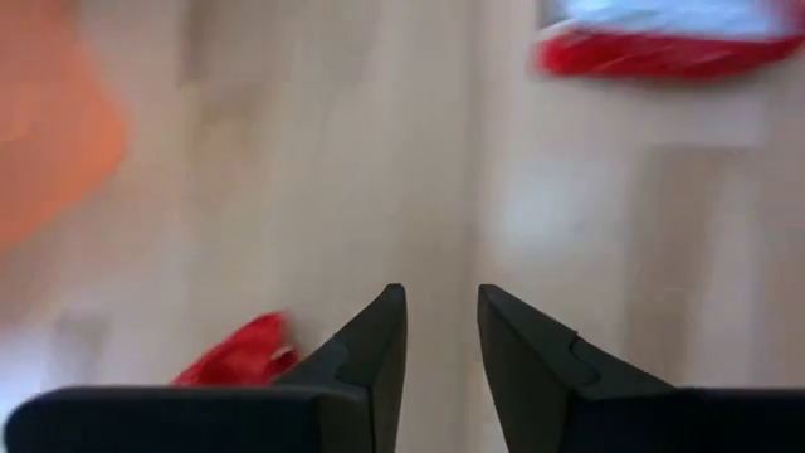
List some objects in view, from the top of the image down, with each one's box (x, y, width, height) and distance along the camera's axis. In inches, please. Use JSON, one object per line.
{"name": "orange plastic object", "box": [0, 0, 125, 250], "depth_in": 6.5}
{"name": "red plastic wrapper", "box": [536, 0, 269, 81], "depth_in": 5.0}
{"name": "red plastic wrapper", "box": [172, 312, 127, 74], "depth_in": 5.6}

